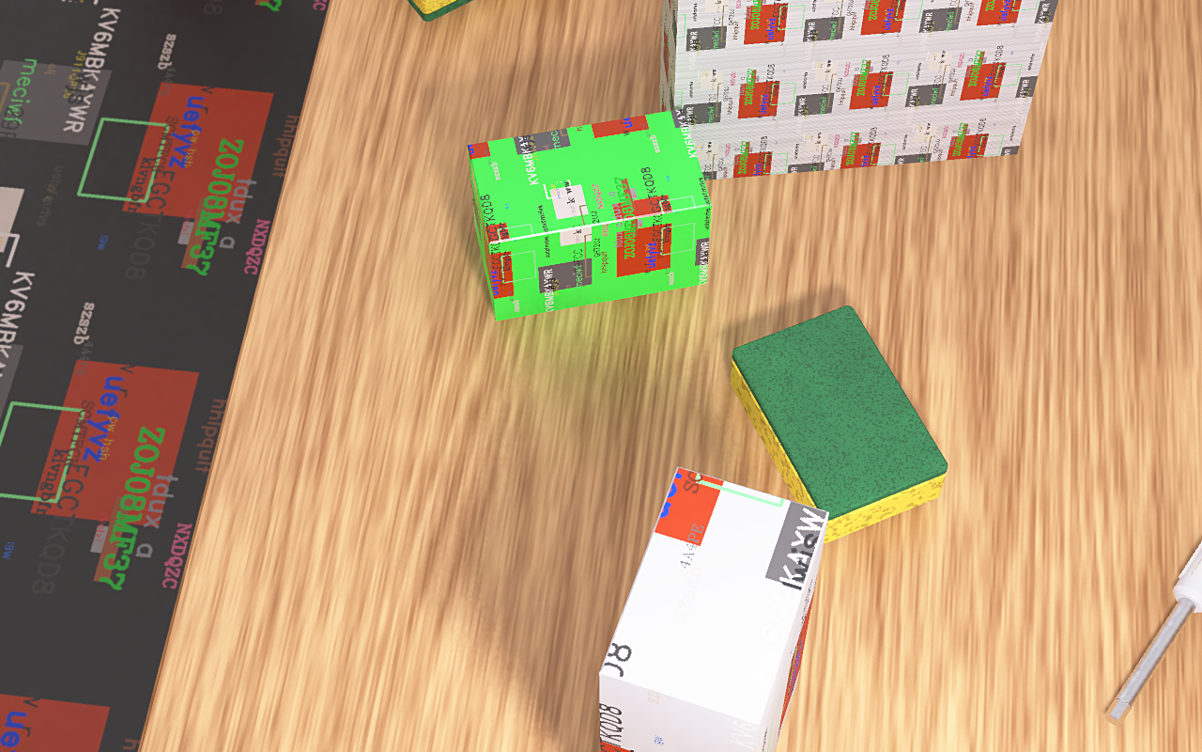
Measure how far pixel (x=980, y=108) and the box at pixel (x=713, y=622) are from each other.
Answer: Approx. 42.0 cm
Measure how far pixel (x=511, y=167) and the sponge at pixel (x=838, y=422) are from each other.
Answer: Approx. 21.3 cm
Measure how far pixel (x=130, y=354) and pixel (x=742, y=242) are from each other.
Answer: Approx. 108.2 cm
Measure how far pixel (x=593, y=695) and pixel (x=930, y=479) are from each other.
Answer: Approx. 19.8 cm
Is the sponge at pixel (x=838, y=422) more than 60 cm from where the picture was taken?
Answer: Yes
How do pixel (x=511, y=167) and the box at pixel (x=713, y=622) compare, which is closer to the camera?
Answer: The box at pixel (x=713, y=622)
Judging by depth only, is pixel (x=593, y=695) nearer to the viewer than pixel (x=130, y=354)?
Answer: Yes
